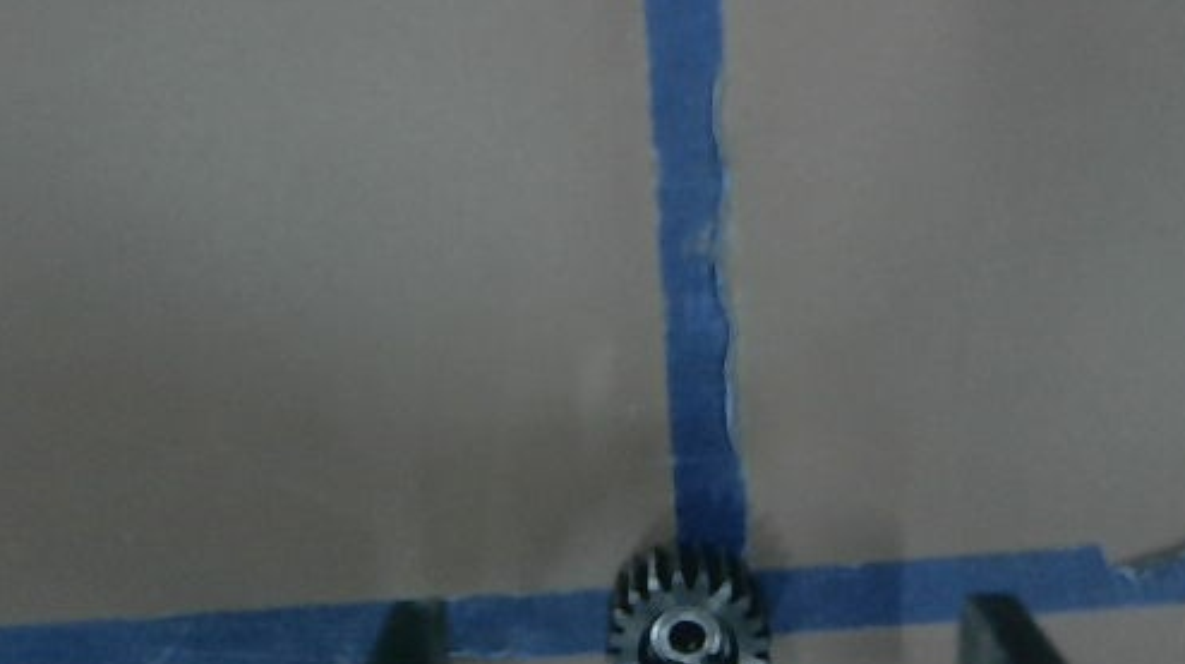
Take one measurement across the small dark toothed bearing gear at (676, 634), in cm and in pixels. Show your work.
Actual span ≈ 2.2 cm
Edges: (609, 628), (769, 644)
Span in pixels = sqrt((769 - 609)^2 + (644 - 628)^2) = 161 px
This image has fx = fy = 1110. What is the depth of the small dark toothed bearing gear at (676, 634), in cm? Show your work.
Depth = focal length * actual span / span in pixels = 1110 * 2.2 / 161 = 15.2 cm
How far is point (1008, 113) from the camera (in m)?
0.144
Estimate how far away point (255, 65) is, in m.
0.141
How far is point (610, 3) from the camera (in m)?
0.141
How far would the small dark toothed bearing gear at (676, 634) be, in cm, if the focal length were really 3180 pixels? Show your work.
Depth = focal length * actual span / span in pixels = 3180 * 2.2 / 161 = 43.5 cm
